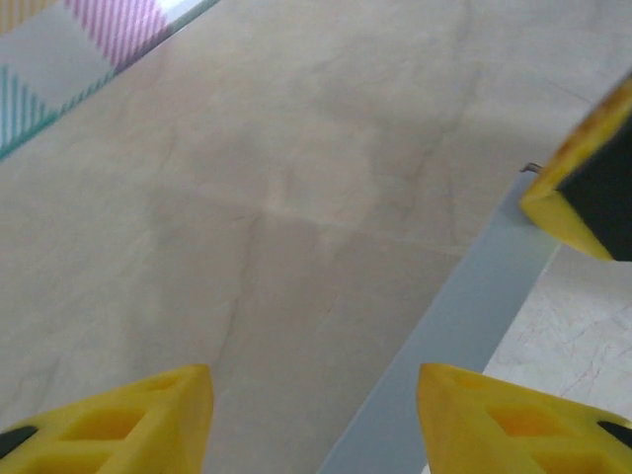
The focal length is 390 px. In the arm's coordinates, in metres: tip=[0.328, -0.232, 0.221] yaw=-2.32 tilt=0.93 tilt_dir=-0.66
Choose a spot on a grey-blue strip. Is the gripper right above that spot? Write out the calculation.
Grey-blue strip: at (468, 318)
Where the gripper would land: (347, 417)
Offset right in the image ≈ 0.058 m
Offset up in the image ≈ 0.032 m
Image right, in the arm's axes = (cos(yaw), sin(yaw)) = (cos(-2.32), sin(-2.32)) = (-0.681, -0.732)
Image up, in the arm's axes = (-sin(yaw), cos(yaw)) = (0.732, -0.681)
Move = offset right × image right + offset up × image up = 0.058 × (-0.681, -0.732) + 0.032 × (0.732, -0.681) = (-0.016, -0.064) m
Goal = tip + move = (0.328, -0.232) + (-0.016, -0.064) = (0.312, -0.296) m
Distance to move = √((-0.016)² + (-0.064)²) = 0.066 m
Lined up (within 0.02 m)? 0.066 ≥ 0.02, so no
